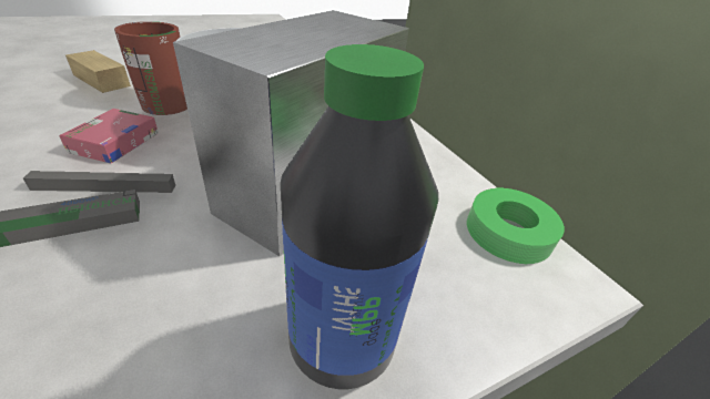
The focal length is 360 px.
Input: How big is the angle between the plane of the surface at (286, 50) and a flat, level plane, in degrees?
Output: 0°
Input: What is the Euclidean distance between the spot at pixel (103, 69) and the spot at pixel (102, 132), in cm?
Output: 14.5 cm
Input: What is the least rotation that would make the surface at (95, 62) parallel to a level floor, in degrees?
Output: 0°
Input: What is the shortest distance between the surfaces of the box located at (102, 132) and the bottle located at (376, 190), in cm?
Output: 22.4 cm
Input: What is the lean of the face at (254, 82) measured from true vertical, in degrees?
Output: 0°
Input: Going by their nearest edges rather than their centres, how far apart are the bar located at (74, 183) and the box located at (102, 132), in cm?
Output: 2.9 cm
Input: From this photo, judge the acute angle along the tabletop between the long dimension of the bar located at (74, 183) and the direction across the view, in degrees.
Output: 5°
